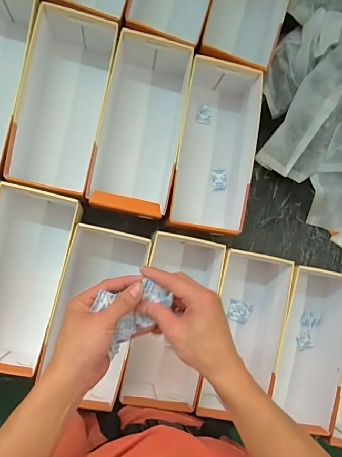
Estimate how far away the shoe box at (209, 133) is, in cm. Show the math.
Edge pixels: (231, 62), (204, 229)
Real size ≈ 29.7 cm
Size in the image = √((231 - 204)² + (229 - 62)²) = 169 px
Focal length ≈ 350 px
Distance = focal length · real size / size in the image = 350 · 29.7 / 169 = 61.5 cm
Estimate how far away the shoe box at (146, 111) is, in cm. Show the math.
Edge pixels: (159, 36), (125, 212)
Real size ≈ 30.5 cm
Size in the image = √((159 - 125)² + (212 - 36)²) = 179 px
Distance = focal length · real size / size in the image = 350 · 30.5 / 179 = 59.6 cm
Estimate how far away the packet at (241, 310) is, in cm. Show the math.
Edge pixels: (227, 308), (250, 315)
Real size ≈ 4.5 cm
Size in the image = √((250 - 227)² + (315 - 308)²) = 24 px
Distance = focal length · real size / size in the image = 350 · 4.5 / 24 = 65.6 cm
